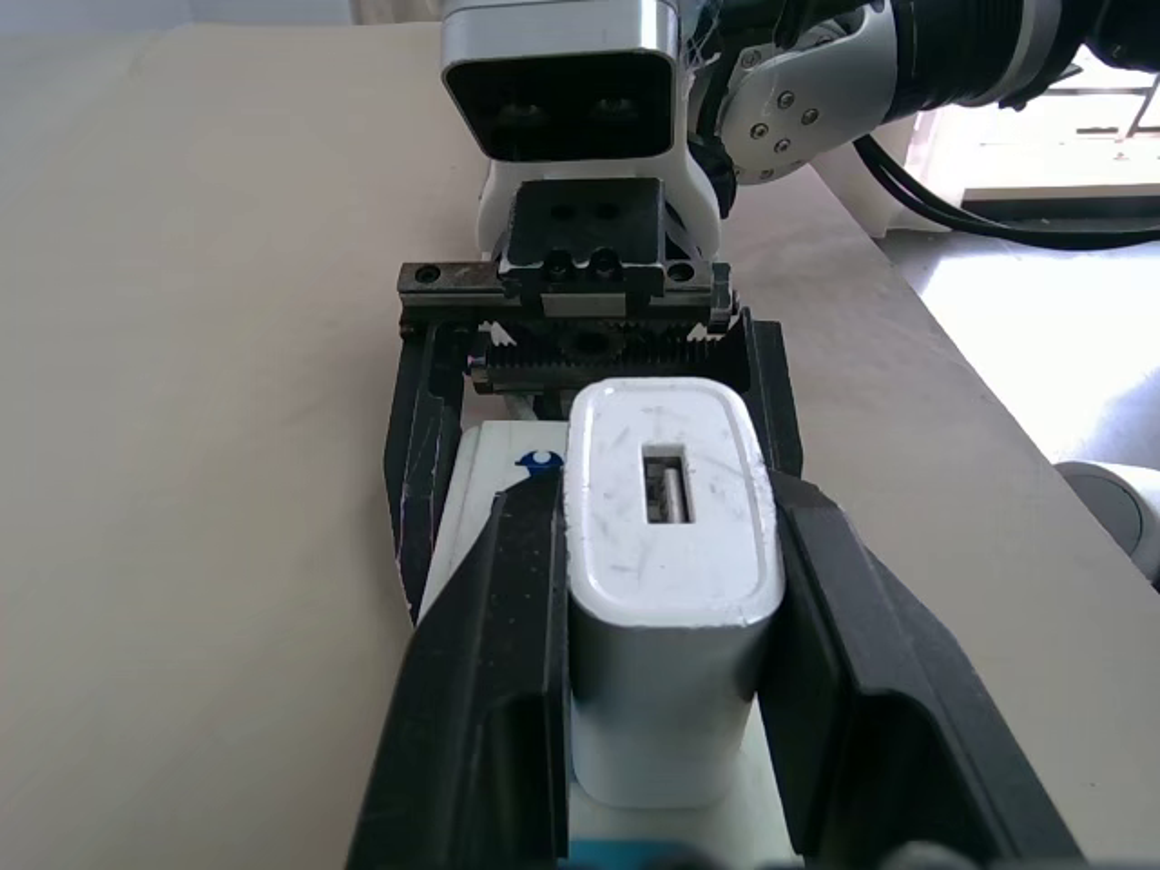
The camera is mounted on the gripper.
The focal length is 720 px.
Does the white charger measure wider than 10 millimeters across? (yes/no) yes
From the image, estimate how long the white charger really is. ~54 millimeters
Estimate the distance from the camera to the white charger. ~72 millimeters
